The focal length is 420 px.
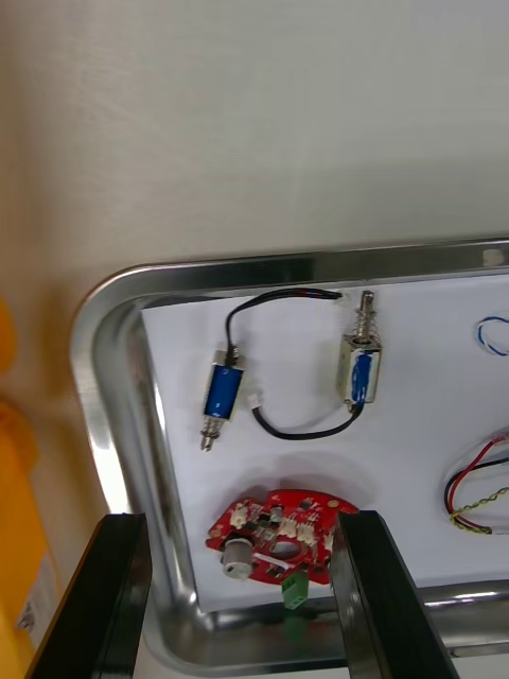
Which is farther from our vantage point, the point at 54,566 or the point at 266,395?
the point at 54,566

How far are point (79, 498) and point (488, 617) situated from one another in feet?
0.857

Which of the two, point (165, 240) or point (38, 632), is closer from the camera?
point (165, 240)

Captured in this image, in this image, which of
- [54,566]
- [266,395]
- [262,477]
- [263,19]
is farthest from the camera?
[54,566]

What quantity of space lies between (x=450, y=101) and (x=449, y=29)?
0.078 ft

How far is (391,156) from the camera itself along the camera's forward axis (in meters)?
0.168

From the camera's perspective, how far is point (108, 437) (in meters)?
0.179

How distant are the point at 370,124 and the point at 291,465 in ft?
0.549

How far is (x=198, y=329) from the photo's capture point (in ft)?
0.628

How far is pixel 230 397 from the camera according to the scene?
19.1 cm

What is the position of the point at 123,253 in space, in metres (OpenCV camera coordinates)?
(-0.052, -0.033, 0.179)

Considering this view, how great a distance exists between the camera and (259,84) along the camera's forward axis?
0.511ft

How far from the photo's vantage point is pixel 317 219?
17.6cm

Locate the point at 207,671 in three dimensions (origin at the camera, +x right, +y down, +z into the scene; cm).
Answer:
(-2.2, 20.5, 24.7)

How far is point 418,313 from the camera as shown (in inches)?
7.59

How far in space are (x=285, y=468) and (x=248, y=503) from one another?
0.088ft

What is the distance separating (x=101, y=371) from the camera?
17.0cm

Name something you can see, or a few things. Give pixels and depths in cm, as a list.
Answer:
- round red circuit board (277, 535): 22.9 cm
- shiny metal tray (104, 424): 17.6 cm
